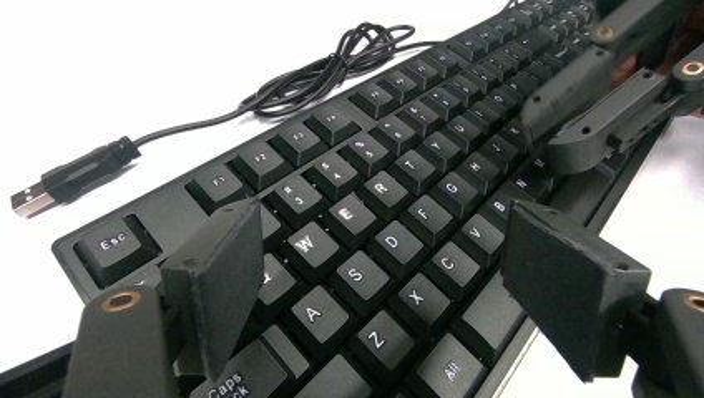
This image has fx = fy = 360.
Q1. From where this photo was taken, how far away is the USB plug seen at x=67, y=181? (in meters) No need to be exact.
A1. 0.14 m or so.

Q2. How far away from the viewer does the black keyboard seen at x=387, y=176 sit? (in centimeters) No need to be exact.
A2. It's about 15 cm away.

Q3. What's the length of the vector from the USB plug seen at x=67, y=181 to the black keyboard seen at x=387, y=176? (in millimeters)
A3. I'd say 123 mm.

